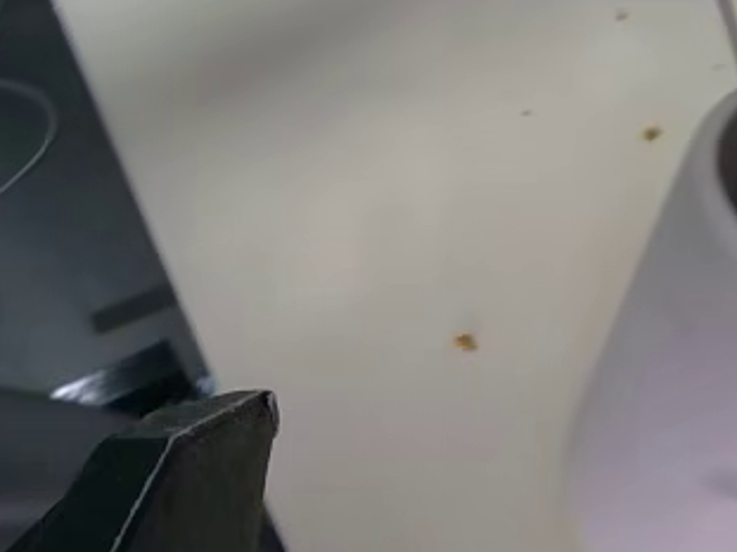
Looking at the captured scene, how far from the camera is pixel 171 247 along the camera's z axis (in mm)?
341

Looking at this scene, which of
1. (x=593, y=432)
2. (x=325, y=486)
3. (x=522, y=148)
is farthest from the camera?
(x=522, y=148)

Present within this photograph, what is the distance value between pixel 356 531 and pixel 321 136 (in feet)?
0.52

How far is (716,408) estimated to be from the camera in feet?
0.57

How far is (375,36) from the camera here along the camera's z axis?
1.300ft

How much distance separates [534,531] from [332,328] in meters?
0.10

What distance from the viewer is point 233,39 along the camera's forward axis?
401 millimetres

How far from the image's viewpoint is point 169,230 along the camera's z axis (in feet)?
1.13

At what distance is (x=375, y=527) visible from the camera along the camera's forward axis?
0.899ft

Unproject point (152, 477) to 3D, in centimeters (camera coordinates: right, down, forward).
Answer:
(-1.6, 1.6, 7.4)

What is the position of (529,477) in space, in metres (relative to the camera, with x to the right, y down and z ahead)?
(0.049, 0.061, 0.278)

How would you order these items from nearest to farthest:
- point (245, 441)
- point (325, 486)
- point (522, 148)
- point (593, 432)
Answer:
point (245, 441) < point (593, 432) < point (325, 486) < point (522, 148)

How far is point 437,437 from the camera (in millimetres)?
290

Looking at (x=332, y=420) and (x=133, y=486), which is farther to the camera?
(x=332, y=420)

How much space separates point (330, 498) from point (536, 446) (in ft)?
0.21

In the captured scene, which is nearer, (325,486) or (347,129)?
(325,486)

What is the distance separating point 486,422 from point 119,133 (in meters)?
0.18

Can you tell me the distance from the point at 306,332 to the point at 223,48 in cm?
14.3

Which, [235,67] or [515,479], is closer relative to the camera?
[515,479]

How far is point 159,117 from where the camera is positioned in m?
0.38

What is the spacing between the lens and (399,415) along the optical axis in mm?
295

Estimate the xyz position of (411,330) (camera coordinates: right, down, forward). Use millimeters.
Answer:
(15, 18, 313)

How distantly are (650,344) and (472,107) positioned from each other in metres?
0.20
